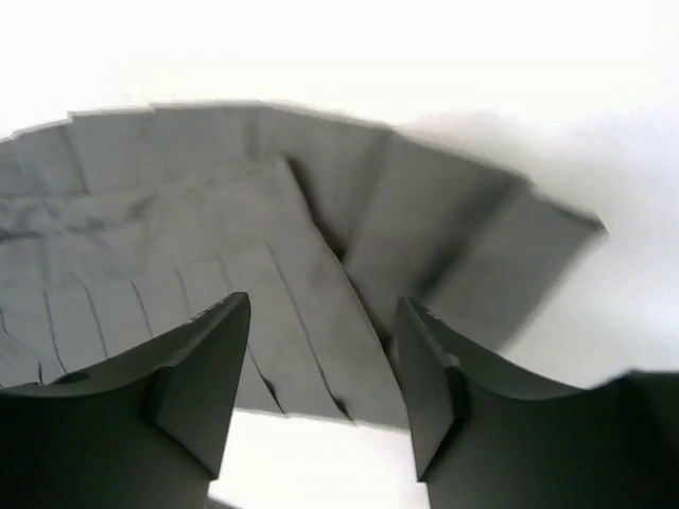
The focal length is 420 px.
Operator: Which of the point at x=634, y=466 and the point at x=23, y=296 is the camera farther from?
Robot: The point at x=23, y=296.
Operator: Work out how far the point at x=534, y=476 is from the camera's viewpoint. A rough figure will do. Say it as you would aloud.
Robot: Five centimetres.
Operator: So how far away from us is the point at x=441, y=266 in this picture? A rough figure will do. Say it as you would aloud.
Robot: Twenty-three centimetres.
